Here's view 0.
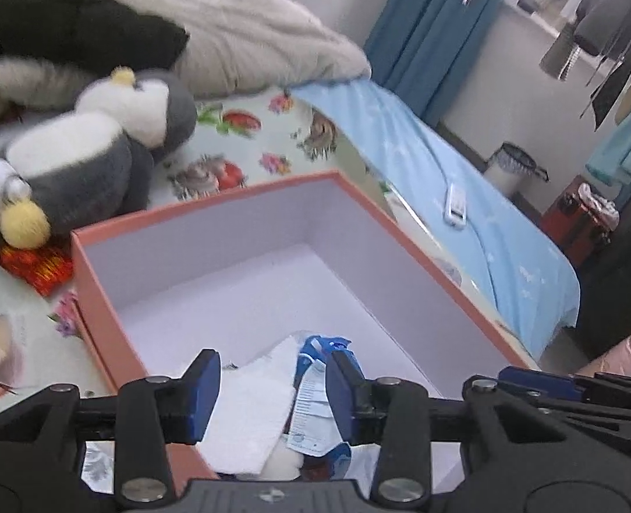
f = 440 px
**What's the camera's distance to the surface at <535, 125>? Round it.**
Approx. 2.2 meters.

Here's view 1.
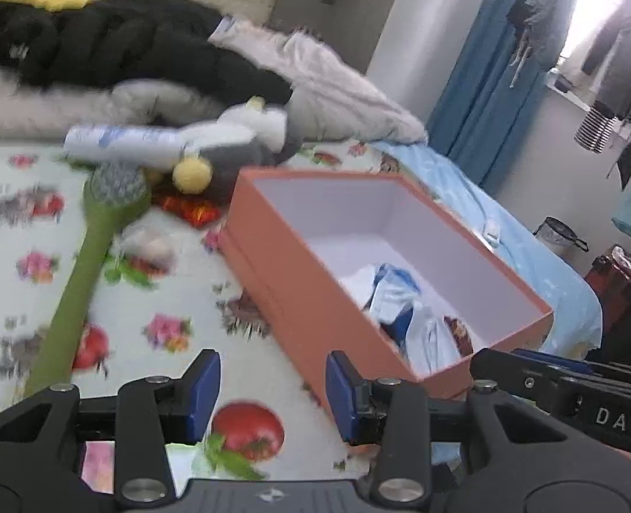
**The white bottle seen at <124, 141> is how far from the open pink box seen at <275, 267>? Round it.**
Approx. 0.3 meters.

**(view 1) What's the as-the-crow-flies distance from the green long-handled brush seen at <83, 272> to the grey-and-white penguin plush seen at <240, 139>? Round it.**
Approx. 0.3 meters.

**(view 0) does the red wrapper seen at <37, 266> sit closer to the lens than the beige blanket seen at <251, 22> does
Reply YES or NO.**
YES.

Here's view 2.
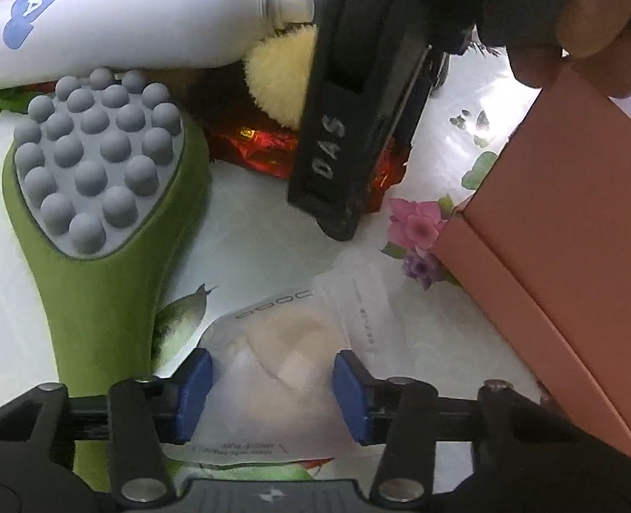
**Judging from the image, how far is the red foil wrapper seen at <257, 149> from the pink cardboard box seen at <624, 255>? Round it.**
Approx. 0.2 meters.

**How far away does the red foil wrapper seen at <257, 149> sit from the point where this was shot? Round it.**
Approx. 0.2 meters.

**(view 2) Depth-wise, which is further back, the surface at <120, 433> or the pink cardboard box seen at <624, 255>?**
The pink cardboard box seen at <624, 255>.

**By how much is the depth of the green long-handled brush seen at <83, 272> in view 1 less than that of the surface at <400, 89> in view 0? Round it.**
2.0 meters.

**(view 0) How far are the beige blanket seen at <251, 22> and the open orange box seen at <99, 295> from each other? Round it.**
Approx. 0.9 meters.

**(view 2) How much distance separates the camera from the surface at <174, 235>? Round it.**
Approx. 0.2 meters.

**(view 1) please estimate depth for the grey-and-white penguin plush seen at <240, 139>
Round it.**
Approx. 0.7 meters.

